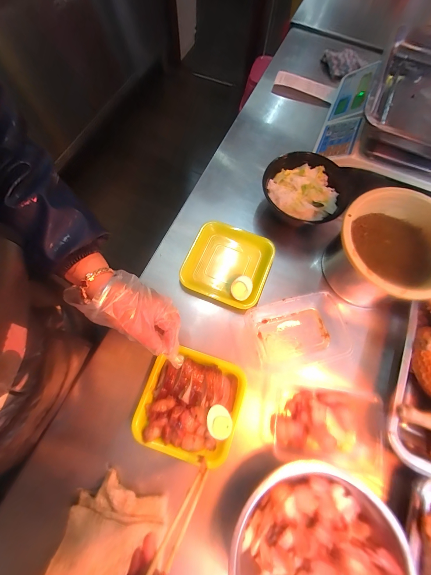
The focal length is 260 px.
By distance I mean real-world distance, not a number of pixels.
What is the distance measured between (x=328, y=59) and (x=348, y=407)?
0.930 metres

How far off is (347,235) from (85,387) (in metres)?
0.595

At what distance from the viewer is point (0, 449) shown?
0.873ft

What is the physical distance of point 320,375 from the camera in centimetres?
47.2

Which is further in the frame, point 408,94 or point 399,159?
point 408,94

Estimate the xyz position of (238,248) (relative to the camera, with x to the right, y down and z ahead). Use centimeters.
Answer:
(4.6, -7.9, 52.9)

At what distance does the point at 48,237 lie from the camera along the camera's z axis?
28.4cm

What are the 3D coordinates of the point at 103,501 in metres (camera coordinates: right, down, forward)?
(-0.158, 0.301, 0.368)

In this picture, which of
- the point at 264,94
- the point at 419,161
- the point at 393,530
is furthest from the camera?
the point at 264,94

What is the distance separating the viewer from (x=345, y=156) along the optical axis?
554mm

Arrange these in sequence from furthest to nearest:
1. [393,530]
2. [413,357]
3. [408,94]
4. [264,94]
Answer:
[264,94], [408,94], [413,357], [393,530]

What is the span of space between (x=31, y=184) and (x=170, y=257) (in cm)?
27.2

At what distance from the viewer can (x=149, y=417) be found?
408 mm

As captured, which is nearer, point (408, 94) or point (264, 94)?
point (408, 94)

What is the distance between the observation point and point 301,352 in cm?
46.9

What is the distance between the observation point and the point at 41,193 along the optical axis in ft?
0.935

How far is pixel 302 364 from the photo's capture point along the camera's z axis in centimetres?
46.7

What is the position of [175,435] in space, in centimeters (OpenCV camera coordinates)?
(-6.2, 22.8, 40.3)

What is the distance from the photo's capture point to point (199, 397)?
1.366 feet

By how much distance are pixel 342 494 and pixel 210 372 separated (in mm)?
246

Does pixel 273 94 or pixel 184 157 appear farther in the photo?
pixel 184 157

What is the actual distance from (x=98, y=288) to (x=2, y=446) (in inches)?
7.28

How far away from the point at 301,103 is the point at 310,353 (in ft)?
2.225
